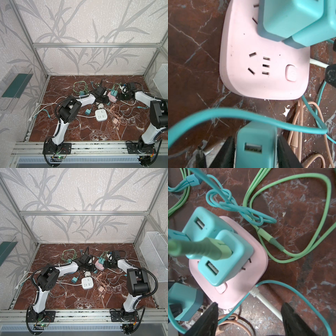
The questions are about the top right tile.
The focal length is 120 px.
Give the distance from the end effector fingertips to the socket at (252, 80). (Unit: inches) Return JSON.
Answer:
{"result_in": 1.9}
